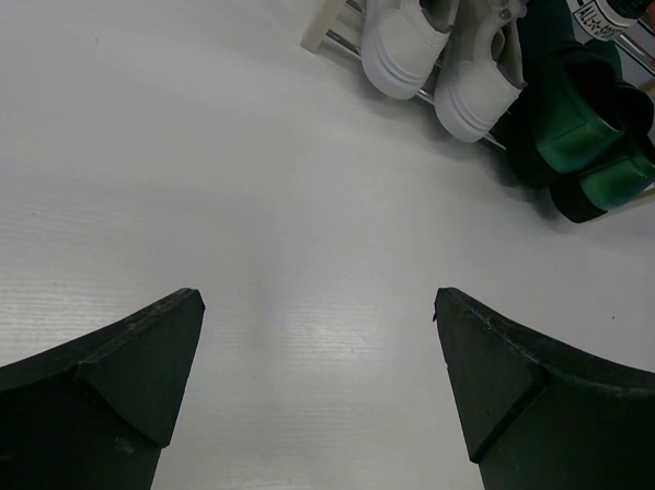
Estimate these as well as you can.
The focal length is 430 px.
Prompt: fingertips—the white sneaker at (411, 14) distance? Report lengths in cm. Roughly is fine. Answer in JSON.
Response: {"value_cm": 33}

